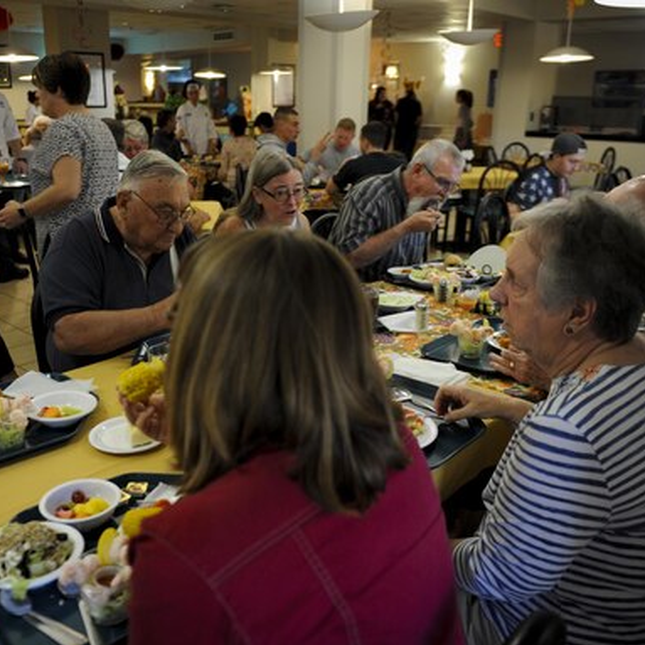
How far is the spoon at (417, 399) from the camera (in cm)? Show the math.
Edges: (393, 394), (435, 409)
Physical size parallel to the image plane ≈ 11.3 cm
Size in pixels = √((435 - 393)² + (409 - 394)²) = 45 px
Focal length ≈ 670 px
Distance = focal length × physical size / size in pixels = 670 × 11.3 / 45 = 168.2 cm
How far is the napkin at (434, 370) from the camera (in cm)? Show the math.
Edges: (391, 364), (467, 379)
Physical size parallel to the image plane ≈ 21.0 cm
Size in pixels = √((467 - 391)² + (379 - 364)²) = 77 px
Distance = focal length × physical size / size in pixels = 670 × 21.0 / 77 = 182.7 cm
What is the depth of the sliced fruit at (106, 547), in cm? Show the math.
Edges: (111, 526), (101, 564)
Physical size parallel to the image plane ≈ 6.1 cm
Size in pixels = √((111 - 101)² + (564 - 526)²) = 39 px
Distance = focal length × physical size / size in pixels = 670 × 6.1 / 39 = 104.8 cm
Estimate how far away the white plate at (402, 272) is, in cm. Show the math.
Edges: (386, 272), (412, 271)
Physical size parallel to the image plane ≈ 11.0 cm
Size in pixels = √((412 - 386)² + (272 - 271)²) = 26 px
Distance = focal length × physical size / size in pixels = 670 × 11.0 / 26 = 283.5 cm
